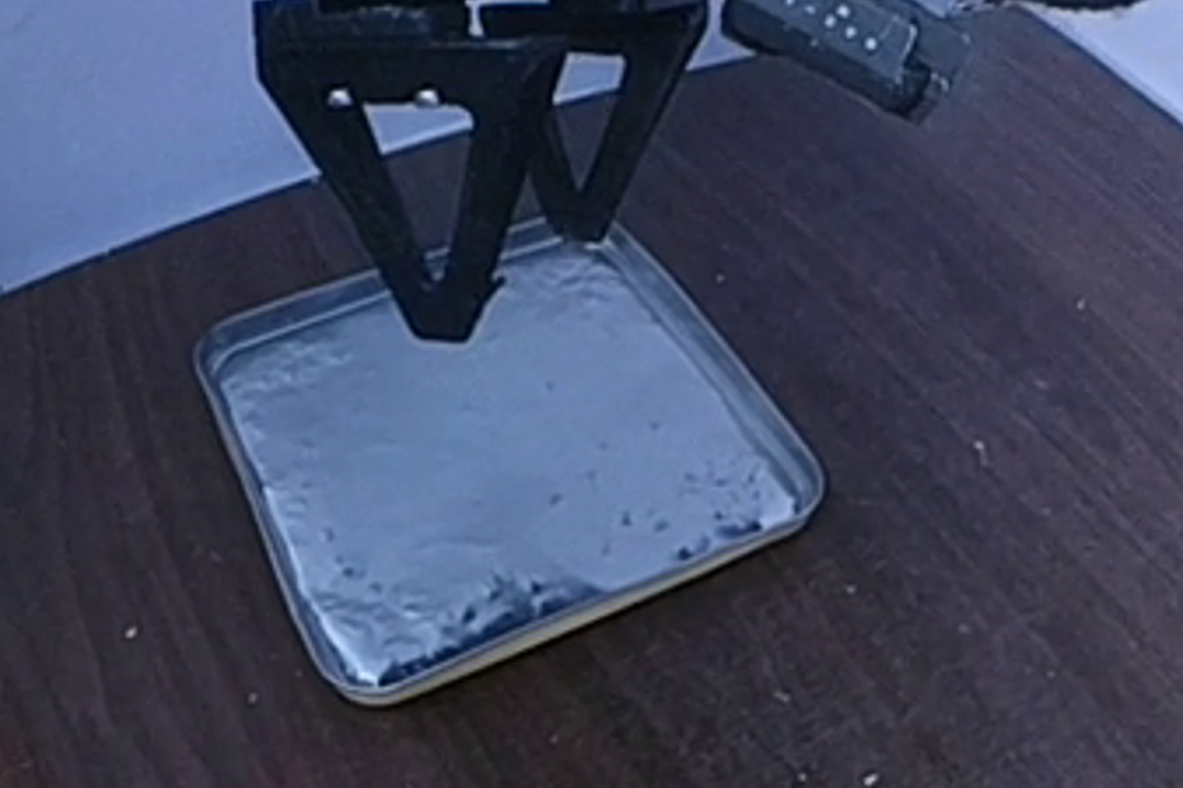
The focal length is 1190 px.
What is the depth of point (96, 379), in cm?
43.2
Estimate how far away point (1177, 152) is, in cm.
60.0
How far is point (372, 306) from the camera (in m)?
0.464
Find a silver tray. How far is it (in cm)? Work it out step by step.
Location: (491, 492)
Opposite edges: (262, 532), (722, 342)
Apparent span = √((722 − 262)² + (532 − 342)²) = 498 px
Actual span ≈ 18.8 cm
Distance from the camera = focal length × actual span ÷ apparent span = 1190 × 18.8 ÷ 498 = 44.9 cm
